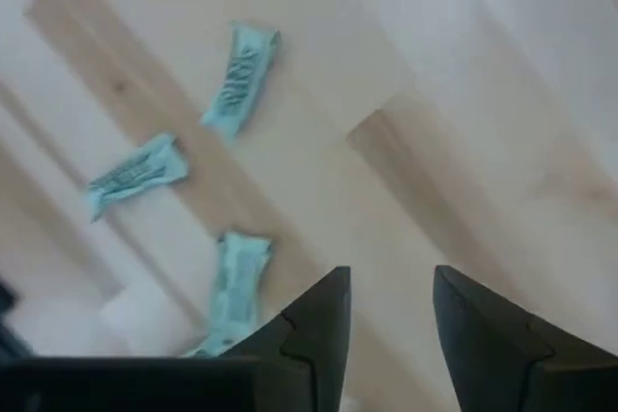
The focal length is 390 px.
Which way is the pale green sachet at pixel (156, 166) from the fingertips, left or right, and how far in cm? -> 11.3 centimetres left
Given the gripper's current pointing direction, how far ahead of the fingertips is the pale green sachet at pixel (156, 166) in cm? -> Roughly 9.7 centimetres
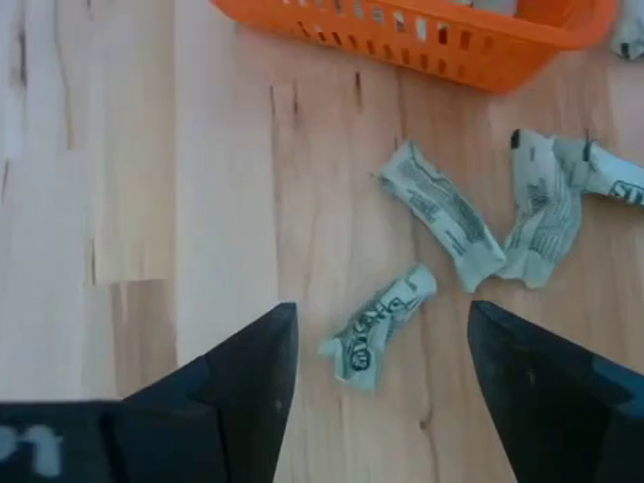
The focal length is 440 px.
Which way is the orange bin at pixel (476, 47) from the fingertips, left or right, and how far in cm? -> 2.9 centimetres right
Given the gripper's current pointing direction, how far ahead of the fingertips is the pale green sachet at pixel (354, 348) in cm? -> Roughly 3.6 centimetres
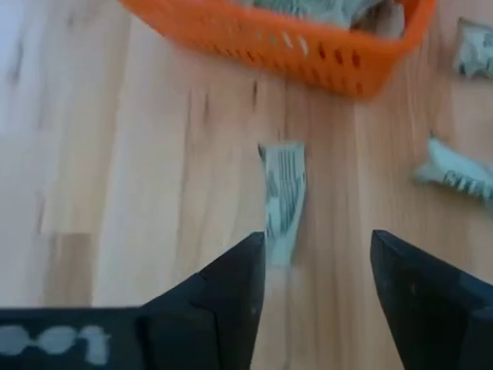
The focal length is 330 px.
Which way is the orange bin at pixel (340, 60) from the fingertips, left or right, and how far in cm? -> 0.8 centimetres right
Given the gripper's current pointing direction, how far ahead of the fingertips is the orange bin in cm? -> Roughly 3.4 centimetres
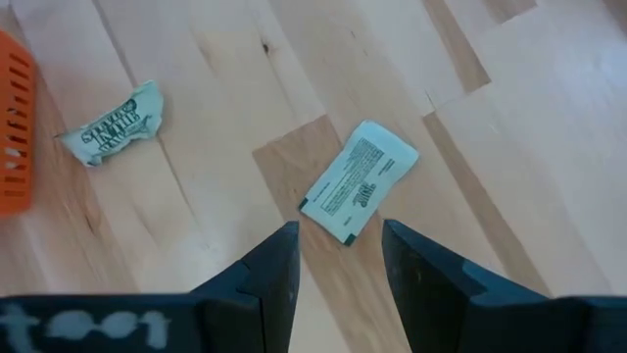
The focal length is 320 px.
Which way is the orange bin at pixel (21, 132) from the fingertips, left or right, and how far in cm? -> 16.7 centimetres left
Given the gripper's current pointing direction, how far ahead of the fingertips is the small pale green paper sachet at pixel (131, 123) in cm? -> Roughly 7.2 centimetres
